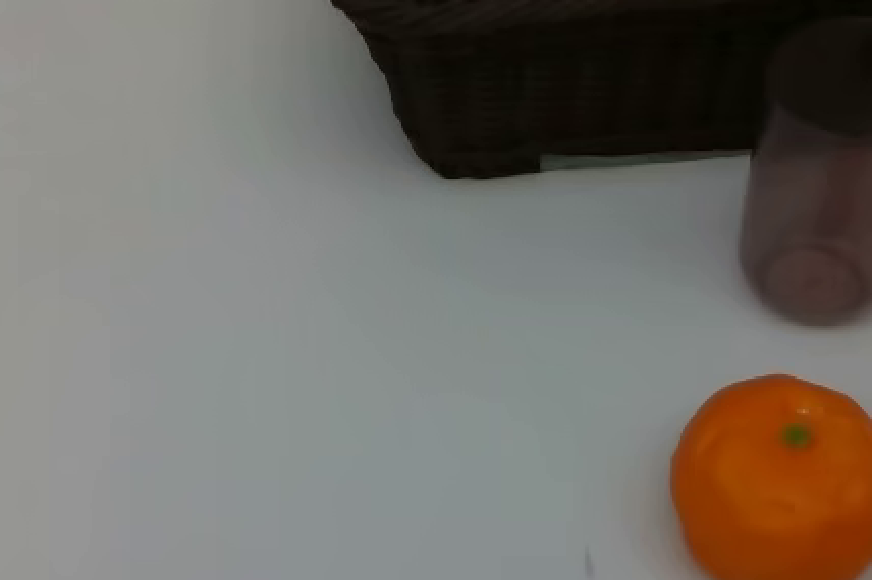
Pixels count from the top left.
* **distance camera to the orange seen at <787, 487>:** 39 centimetres
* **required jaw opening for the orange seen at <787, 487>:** 7 centimetres
